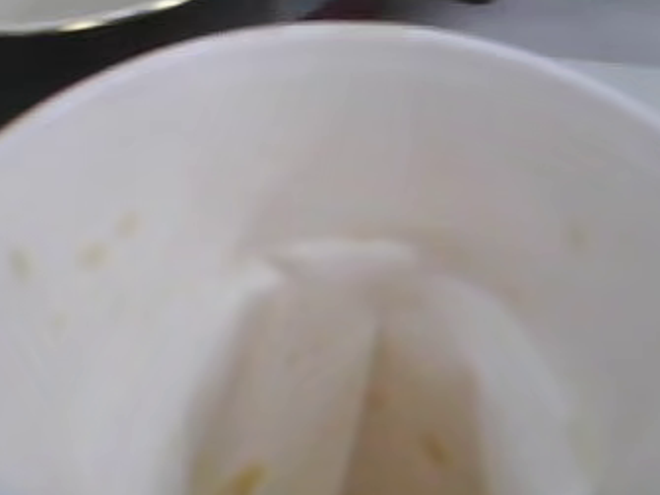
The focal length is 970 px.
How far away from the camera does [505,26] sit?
12.72 inches

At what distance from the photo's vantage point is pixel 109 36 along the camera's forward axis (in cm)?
14.3

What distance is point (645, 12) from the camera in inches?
12.94

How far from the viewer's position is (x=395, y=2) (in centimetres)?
34.1

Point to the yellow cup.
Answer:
[365,346]

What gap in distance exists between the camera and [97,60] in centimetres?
14.3
